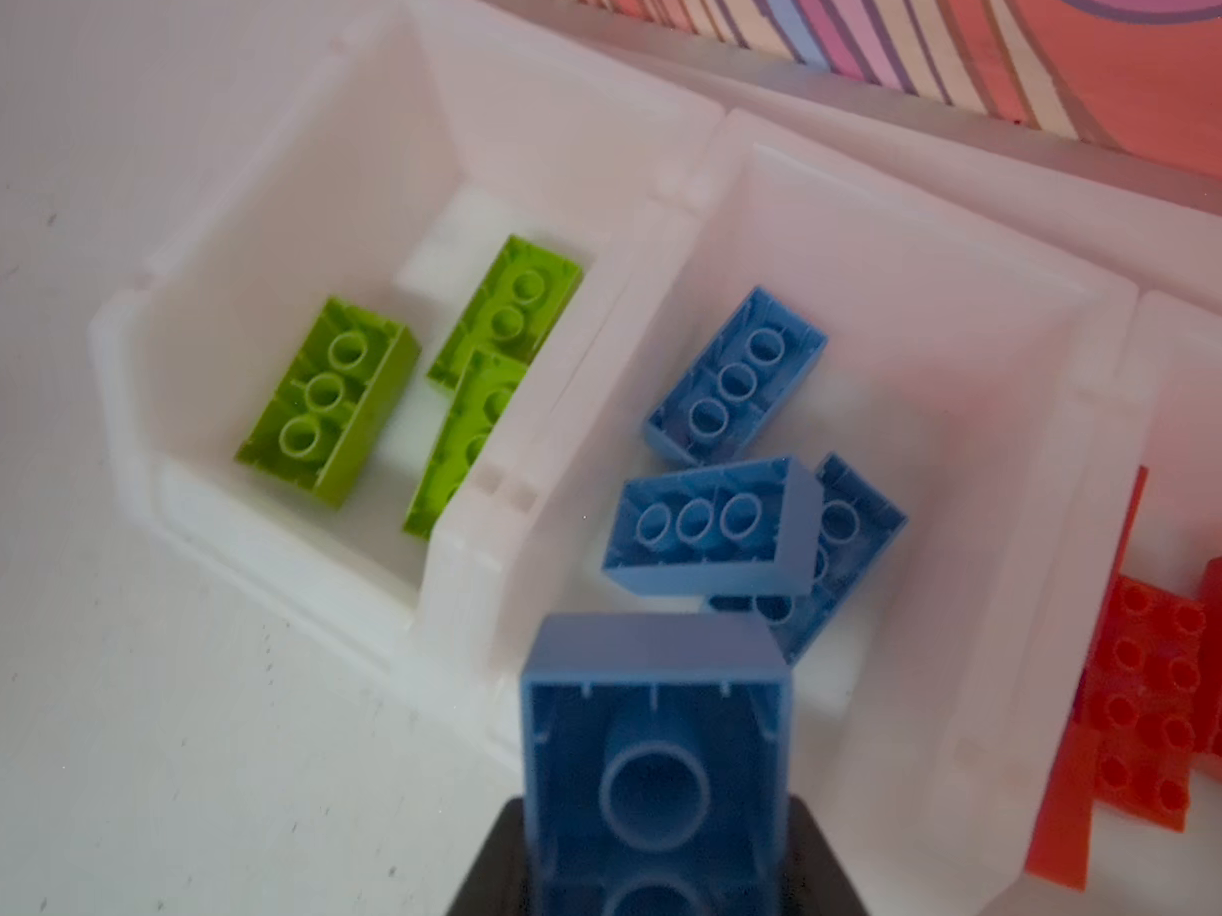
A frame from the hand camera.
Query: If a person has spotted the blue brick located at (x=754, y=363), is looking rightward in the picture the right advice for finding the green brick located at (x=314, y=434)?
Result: no
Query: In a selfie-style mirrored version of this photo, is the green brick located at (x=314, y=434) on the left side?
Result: no
